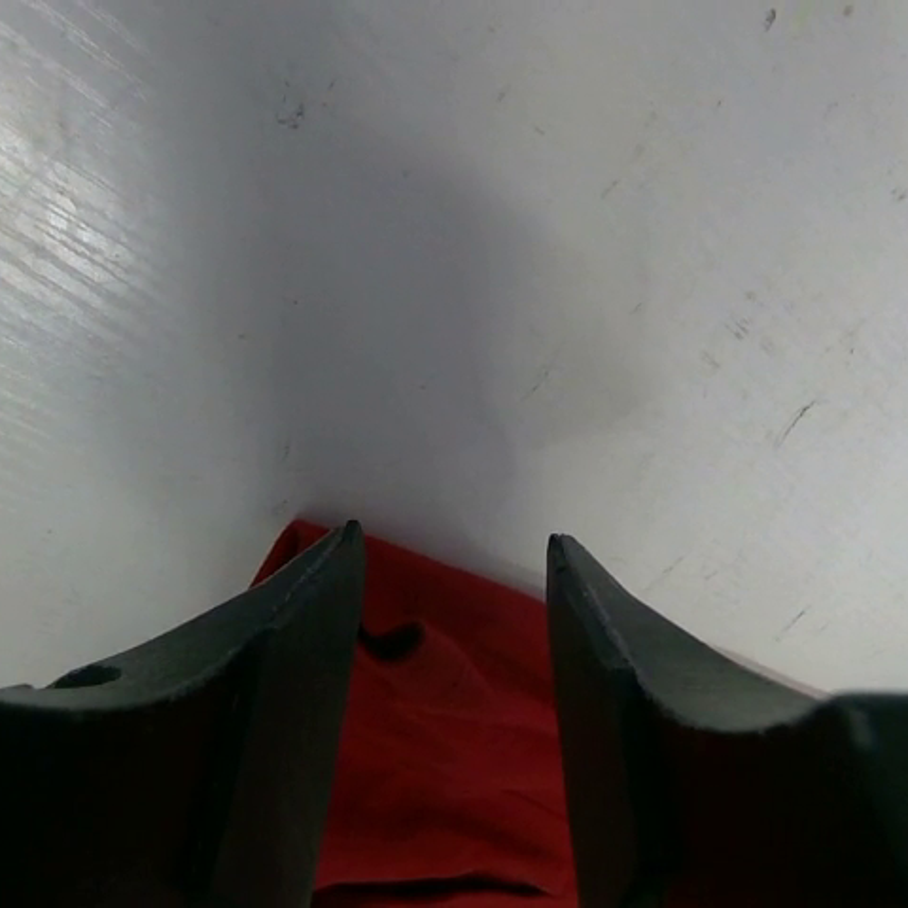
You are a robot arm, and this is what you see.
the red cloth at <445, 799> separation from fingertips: 116 mm
